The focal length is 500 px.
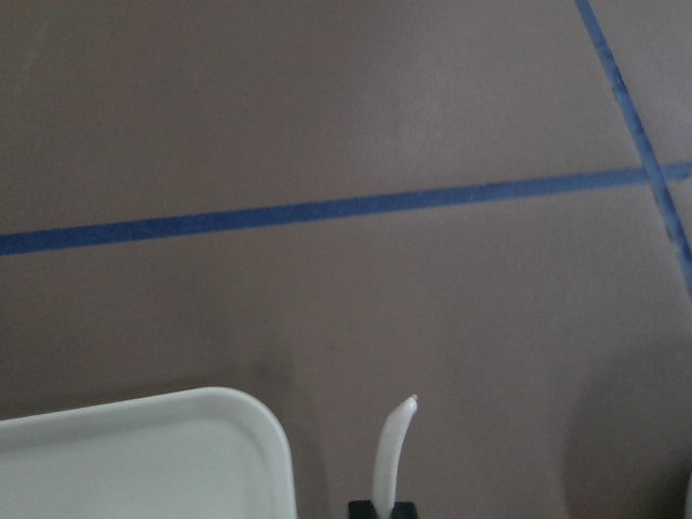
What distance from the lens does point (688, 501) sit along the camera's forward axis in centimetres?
23.9

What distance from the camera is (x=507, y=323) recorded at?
0.251m

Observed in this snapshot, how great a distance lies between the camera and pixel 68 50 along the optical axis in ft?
0.856

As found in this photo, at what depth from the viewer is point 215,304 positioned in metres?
0.230

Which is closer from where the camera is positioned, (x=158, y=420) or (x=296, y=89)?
(x=158, y=420)

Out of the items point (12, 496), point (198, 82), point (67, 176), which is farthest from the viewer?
point (198, 82)

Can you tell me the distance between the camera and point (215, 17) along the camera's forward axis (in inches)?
11.05

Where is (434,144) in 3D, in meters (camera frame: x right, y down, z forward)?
(0.048, -0.065, 0.276)

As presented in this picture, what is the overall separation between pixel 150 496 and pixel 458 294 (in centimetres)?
16.4

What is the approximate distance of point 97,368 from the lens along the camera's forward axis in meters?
0.215

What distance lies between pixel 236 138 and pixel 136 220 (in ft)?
0.211

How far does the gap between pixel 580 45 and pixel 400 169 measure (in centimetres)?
15.2

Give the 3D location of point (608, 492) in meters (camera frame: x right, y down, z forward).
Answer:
(0.123, 0.108, 0.235)

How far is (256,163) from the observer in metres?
0.256

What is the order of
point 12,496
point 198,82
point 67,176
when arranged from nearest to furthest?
point 12,496 → point 67,176 → point 198,82

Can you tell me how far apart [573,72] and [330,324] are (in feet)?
0.715

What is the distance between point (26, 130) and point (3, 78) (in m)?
0.033

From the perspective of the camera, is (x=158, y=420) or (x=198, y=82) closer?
(x=158, y=420)

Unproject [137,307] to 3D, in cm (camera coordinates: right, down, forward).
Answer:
(-9.3, 2.0, 22.5)

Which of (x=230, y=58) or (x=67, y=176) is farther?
(x=230, y=58)

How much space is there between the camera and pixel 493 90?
0.293 m

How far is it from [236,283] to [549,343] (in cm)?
15.7

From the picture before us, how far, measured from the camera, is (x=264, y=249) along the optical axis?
24.2 cm
